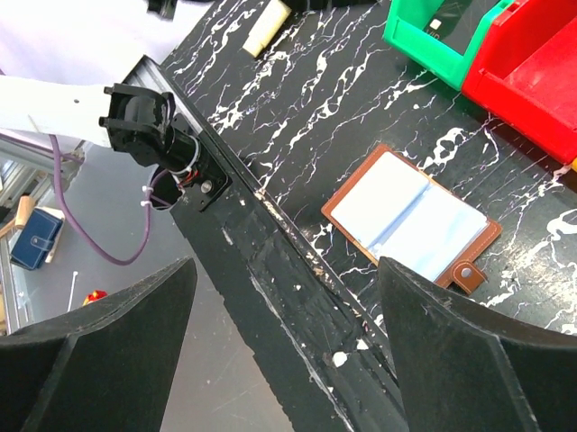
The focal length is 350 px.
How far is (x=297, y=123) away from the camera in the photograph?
18.82 inches

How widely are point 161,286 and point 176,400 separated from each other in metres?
0.419

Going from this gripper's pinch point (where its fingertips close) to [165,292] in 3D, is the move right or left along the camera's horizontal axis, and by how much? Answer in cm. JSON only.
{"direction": "left", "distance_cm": 3.8}

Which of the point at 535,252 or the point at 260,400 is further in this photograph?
the point at 260,400

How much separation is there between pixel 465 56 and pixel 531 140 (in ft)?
0.326

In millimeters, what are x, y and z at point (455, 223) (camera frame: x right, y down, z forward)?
(157, 4, 331)

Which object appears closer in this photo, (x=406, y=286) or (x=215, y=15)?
(x=406, y=286)

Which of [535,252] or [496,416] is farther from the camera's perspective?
[535,252]

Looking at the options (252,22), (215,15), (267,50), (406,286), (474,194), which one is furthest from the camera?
(215,15)

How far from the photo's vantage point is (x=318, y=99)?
1.546 feet

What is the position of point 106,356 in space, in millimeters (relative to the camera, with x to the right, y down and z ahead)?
(-40, 30, 77)

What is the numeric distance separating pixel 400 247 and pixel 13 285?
0.813m

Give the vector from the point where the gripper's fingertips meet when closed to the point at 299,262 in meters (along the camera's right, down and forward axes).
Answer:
(0.014, 0.031, 0.273)

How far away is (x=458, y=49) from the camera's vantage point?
0.379 meters

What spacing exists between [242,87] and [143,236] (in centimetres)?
28.7

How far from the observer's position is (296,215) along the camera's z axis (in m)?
0.439

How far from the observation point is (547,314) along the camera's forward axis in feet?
0.949

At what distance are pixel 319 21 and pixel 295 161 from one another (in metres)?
0.222

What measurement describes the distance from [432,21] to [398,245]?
0.871 ft

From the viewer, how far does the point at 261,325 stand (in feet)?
1.379

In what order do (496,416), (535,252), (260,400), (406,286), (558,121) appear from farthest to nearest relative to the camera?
(260,400) → (535,252) → (558,121) → (406,286) → (496,416)

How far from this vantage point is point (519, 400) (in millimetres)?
59

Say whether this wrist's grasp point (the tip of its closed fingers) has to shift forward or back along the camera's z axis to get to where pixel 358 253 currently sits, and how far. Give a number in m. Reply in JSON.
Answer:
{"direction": "forward", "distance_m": 0.236}

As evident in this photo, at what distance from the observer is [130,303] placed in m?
0.092

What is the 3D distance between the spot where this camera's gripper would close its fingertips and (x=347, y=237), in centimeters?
25.0

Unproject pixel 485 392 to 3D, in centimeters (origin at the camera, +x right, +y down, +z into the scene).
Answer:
(3.8, 3.4, 6.8)

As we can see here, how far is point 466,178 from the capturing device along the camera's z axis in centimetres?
35.0
